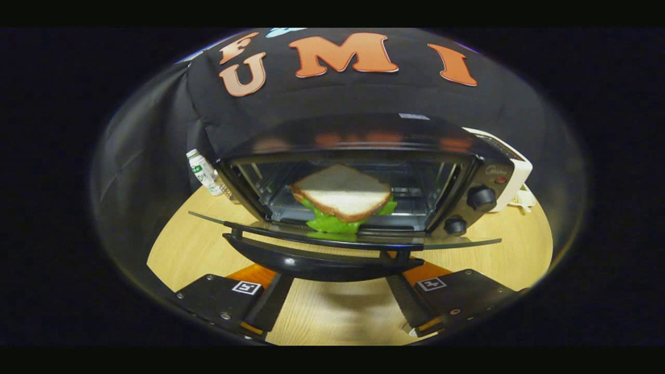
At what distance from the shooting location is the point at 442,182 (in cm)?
17.9

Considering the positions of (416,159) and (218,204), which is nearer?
(416,159)

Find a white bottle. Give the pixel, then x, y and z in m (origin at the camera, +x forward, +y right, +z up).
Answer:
(203, 171), at (0.383, -0.392, 0.075)

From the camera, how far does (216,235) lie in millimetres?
345

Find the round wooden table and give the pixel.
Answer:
[176, 244]

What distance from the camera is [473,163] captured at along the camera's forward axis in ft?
0.399

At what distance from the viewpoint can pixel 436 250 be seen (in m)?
0.243

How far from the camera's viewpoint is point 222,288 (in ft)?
0.206

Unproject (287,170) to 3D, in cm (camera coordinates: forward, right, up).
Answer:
(32.4, -9.8, 5.3)

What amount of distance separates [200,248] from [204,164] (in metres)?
0.268

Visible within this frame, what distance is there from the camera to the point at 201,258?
0.924ft

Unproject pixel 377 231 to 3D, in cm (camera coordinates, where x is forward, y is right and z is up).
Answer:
(25.4, 6.3, -6.8)

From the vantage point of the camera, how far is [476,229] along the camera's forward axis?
24.9 centimetres

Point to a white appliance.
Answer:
(520, 179)

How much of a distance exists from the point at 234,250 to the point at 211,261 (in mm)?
76

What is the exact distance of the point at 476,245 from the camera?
0.215m

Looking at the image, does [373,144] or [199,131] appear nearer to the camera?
[373,144]

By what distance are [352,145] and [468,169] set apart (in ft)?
0.392

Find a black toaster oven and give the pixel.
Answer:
(483, 177)

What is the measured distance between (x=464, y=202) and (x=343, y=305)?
0.226 metres
